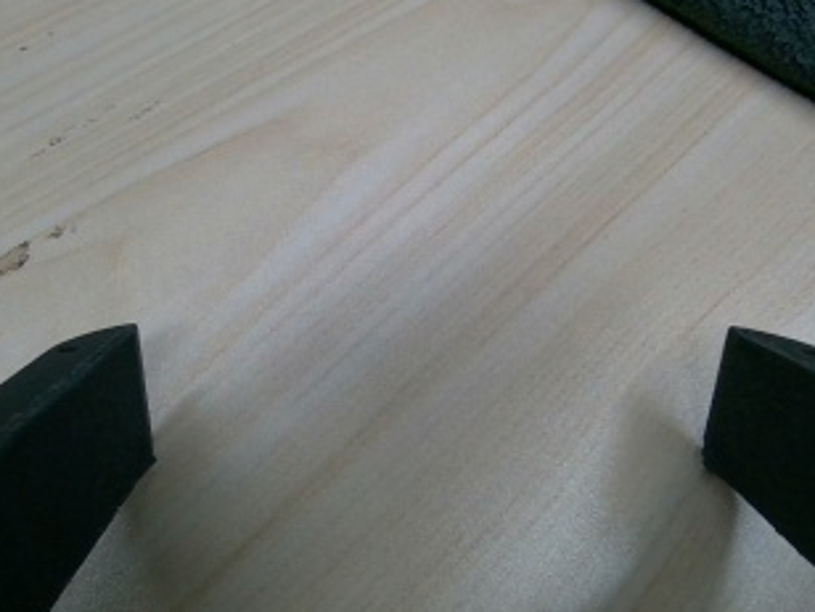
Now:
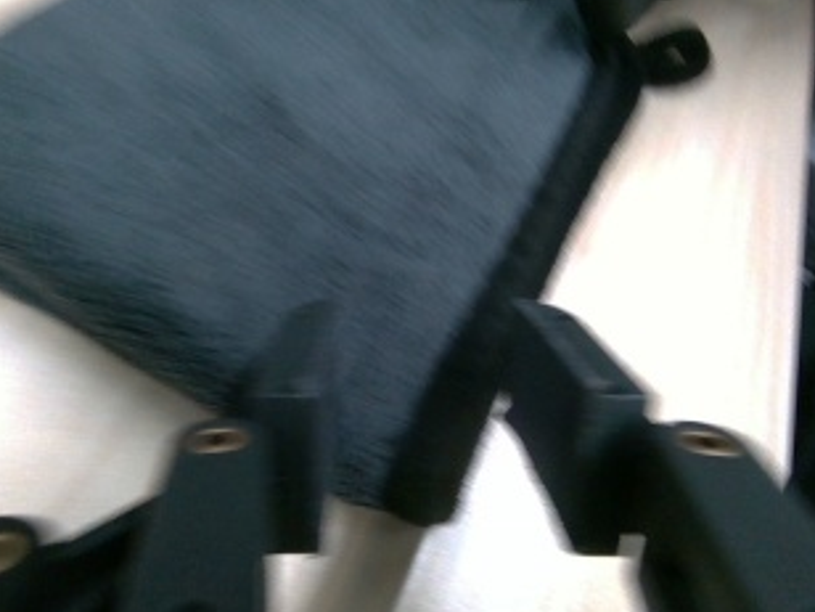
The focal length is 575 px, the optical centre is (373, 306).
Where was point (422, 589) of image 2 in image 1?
out of view
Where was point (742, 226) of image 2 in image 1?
out of view
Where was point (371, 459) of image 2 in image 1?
out of view
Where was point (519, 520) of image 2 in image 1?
out of view
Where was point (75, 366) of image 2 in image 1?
out of view
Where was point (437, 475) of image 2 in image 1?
out of view
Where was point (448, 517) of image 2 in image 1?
out of view
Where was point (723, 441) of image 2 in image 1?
on the gripper
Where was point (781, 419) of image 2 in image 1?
out of view
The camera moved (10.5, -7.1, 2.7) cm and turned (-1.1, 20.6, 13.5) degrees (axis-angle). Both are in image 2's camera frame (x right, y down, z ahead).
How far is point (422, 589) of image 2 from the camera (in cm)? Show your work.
Match in image 1: out of view, so can't triangulate
Depth ≈ 11.9 cm
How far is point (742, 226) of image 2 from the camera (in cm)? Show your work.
Match in image 1: out of view, so can't triangulate
Depth ≈ 19.1 cm
